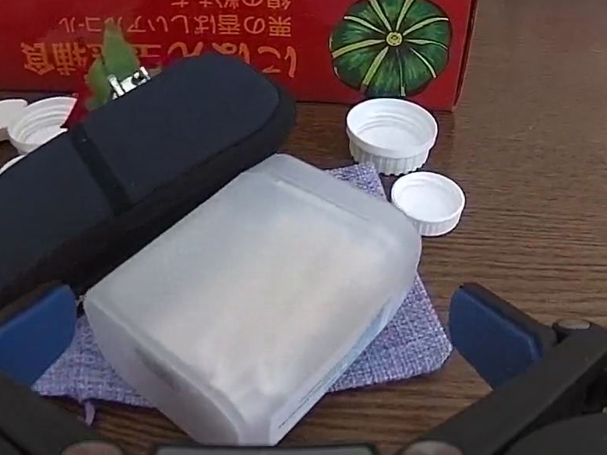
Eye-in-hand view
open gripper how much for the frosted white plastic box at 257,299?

around 8.8cm

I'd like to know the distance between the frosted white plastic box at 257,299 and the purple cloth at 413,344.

around 6.1cm

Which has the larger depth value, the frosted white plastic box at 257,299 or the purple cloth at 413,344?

the purple cloth

